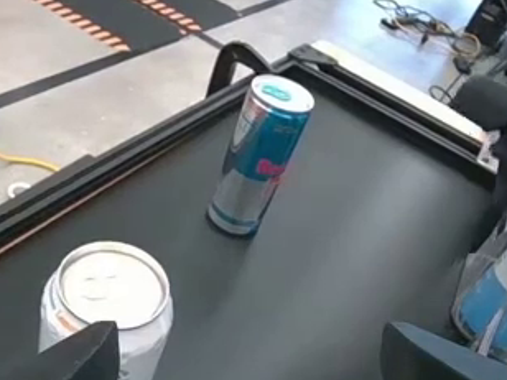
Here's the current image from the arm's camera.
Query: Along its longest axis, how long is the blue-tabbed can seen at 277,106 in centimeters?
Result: 14.1
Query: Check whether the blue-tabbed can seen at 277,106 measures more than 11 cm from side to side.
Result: no
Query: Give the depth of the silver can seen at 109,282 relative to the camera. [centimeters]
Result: 26.0
